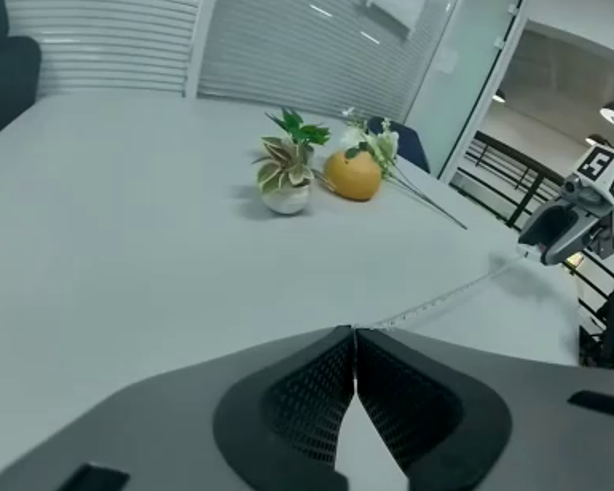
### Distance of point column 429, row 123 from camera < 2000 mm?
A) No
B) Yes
B

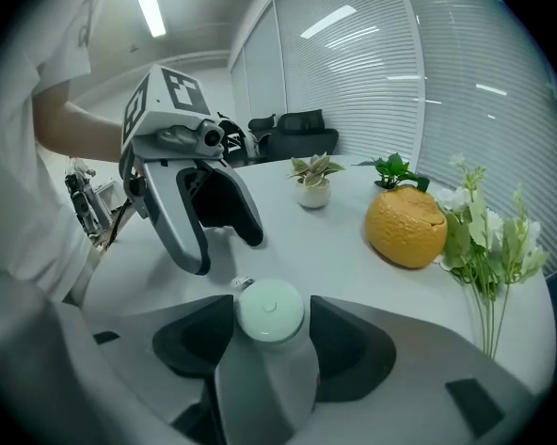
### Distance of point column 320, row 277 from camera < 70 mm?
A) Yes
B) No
B

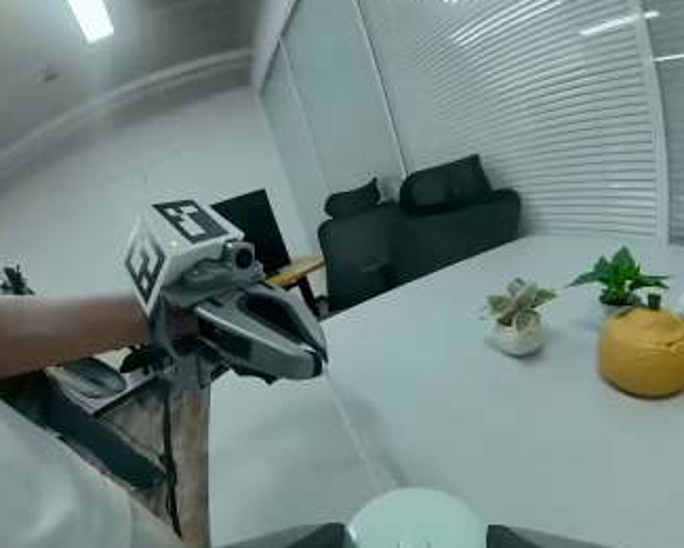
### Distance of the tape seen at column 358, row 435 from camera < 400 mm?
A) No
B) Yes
B

